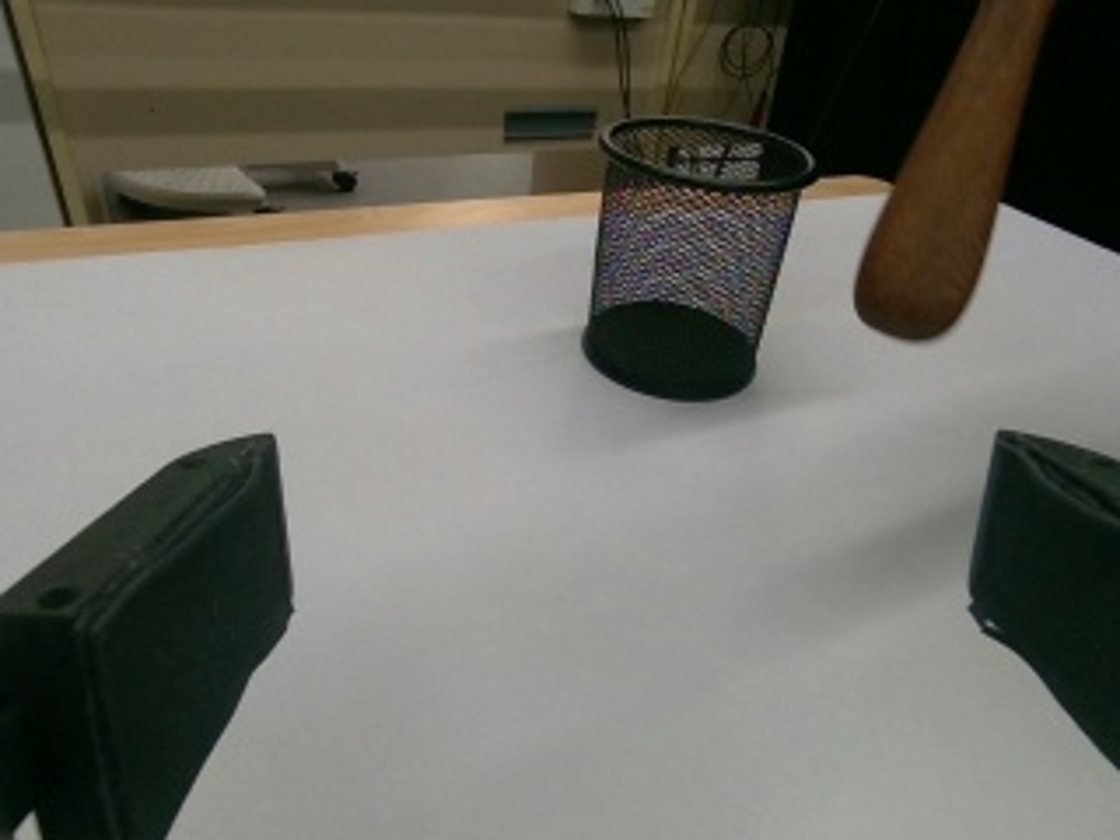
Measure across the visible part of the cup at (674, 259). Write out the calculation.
Physical span ≈ 12.5 cm
Edges: (633, 390), (718, 120)
Apparent span = √((718 − 633)² + (390 − 120)²) = 283 px
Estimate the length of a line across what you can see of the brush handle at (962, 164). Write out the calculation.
Physical span ≈ 2.6 cm
Edges: (910, 147), (1003, 178)
Apparent span = √((1003 − 910)² + (178 − 147)²) = 98 px
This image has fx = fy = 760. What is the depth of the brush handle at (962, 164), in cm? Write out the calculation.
Depth = focal length × physical span / apparent span = 760 × 2.6 / 98 = 20.2 cm
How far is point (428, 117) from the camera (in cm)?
145.5
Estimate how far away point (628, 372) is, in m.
0.335
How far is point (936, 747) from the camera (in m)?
0.204
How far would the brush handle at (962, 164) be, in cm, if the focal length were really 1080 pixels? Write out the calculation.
Depth = focal length × physical span / apparent span = 1080 × 2.6 / 98 = 28.7 cm
